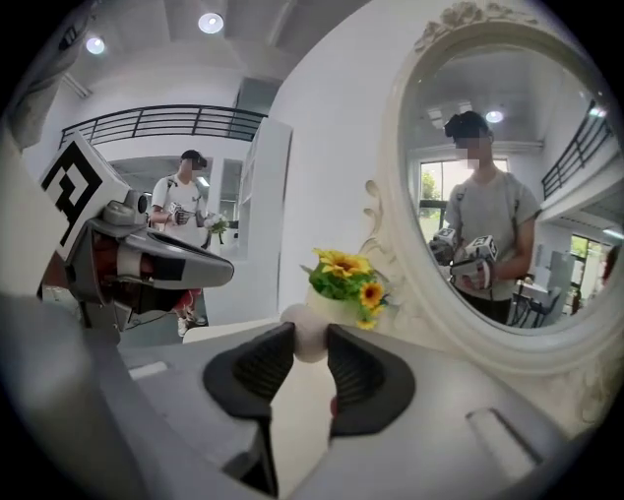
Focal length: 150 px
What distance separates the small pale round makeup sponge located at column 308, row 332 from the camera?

Around 11 cm.

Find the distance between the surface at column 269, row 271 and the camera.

Around 116 cm.

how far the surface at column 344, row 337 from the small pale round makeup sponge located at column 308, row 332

Around 3 cm.

